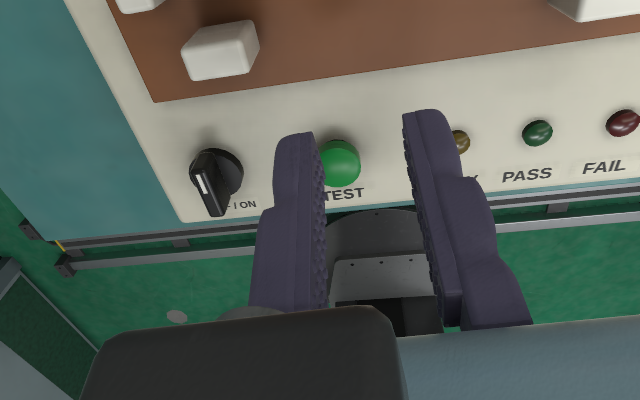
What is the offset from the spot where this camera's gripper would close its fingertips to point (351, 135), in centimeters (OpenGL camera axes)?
(1.4, 1.5, -6.4)

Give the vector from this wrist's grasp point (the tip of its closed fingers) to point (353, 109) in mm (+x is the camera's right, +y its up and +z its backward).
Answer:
(14, 25, -56)

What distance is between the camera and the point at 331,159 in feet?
0.58

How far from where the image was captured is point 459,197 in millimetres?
84

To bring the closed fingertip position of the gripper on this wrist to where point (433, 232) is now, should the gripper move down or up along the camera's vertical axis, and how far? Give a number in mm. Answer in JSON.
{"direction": "down", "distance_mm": 22}

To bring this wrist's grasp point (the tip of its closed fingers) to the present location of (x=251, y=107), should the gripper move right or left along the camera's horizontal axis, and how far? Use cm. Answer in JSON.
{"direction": "left", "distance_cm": 3.1}

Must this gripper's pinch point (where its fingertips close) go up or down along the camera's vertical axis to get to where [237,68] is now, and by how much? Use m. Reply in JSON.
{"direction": "up", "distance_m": 0.030}

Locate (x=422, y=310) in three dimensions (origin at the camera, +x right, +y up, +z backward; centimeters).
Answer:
(28.2, -30.4, -108.3)

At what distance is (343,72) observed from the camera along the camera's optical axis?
0.522 feet

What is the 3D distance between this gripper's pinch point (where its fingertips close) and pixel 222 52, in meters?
0.05

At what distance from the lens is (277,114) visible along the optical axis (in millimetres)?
177

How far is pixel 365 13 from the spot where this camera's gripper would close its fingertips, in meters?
0.06

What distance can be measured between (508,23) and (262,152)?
115 mm

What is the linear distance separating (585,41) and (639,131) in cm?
5.5

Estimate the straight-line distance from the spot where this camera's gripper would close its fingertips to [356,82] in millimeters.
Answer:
61

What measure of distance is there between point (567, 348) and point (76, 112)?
0.27 metres

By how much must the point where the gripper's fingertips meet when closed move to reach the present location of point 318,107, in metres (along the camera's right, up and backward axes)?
(-0.001, 0.026, -0.056)

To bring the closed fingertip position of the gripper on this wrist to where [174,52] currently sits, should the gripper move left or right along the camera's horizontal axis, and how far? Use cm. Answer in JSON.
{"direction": "left", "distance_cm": 5.8}

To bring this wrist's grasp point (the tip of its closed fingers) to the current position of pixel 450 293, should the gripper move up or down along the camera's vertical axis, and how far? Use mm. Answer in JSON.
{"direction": "down", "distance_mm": 32}

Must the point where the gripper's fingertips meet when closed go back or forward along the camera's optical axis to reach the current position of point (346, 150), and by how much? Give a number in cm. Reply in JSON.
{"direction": "forward", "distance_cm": 5.6}
